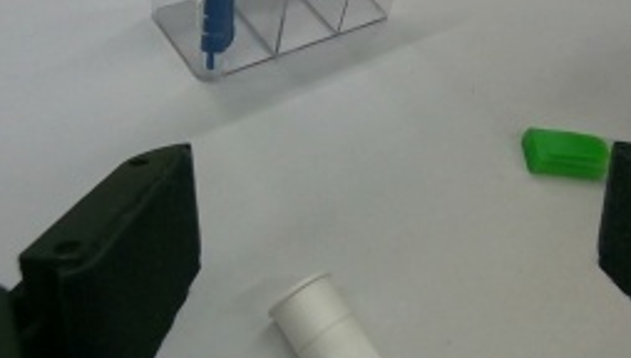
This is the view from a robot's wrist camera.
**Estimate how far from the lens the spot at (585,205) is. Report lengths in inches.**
about 10 in

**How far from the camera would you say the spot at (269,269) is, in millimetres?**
about 217 mm

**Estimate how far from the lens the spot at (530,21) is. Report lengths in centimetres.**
about 35 cm

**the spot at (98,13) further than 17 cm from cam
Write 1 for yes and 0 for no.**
1

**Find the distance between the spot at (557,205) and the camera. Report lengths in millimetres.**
about 262 mm

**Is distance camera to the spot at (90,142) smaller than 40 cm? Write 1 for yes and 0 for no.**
1

